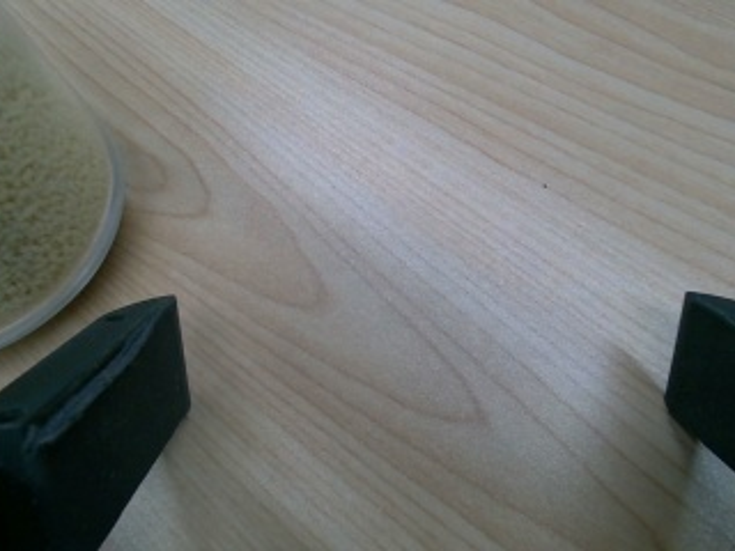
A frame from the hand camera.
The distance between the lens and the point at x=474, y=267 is 4.6 in.
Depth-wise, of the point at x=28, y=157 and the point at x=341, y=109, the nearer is the point at x=28, y=157.
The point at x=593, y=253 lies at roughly 4.7 in from the camera.
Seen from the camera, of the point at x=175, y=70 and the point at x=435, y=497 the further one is the point at x=175, y=70.
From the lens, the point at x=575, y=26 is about 6.3 in away.
